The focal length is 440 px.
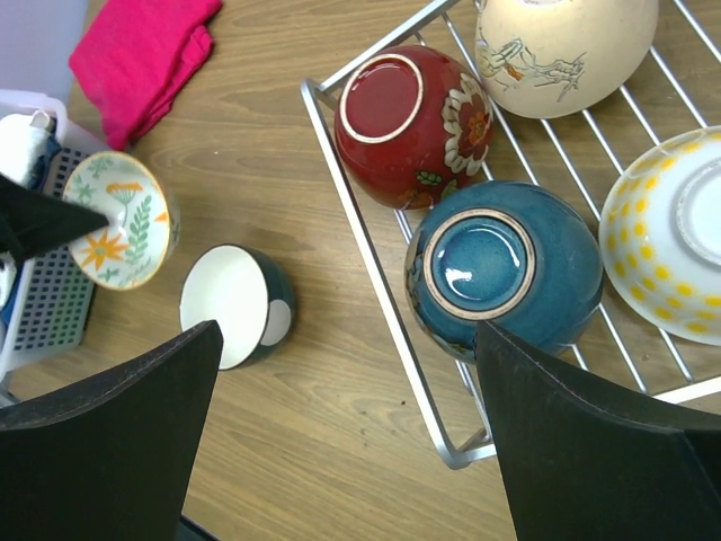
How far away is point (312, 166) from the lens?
1.453ft

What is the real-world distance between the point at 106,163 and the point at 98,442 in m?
0.374

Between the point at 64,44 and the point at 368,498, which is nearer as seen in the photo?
the point at 368,498

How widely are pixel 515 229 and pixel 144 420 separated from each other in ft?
0.637

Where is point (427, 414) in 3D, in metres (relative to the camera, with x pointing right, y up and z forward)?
(0.038, -0.084, 0.261)

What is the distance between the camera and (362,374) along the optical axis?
0.394 meters

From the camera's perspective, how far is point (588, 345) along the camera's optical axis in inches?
12.15

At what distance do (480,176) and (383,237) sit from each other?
9.7 cm

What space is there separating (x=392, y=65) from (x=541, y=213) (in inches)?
5.28

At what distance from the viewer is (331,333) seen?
0.413m

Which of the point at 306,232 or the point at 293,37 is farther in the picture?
the point at 293,37

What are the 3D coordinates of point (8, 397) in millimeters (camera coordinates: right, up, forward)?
(-565, -198, 696)

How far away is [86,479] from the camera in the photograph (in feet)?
0.262

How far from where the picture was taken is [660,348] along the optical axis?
0.945ft

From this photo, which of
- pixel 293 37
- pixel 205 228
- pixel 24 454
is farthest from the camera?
pixel 205 228

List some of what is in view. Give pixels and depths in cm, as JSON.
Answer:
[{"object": "dish rack", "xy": [373, 269], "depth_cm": 28.9}]

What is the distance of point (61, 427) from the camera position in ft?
0.242

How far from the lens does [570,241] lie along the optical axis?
0.243 metres
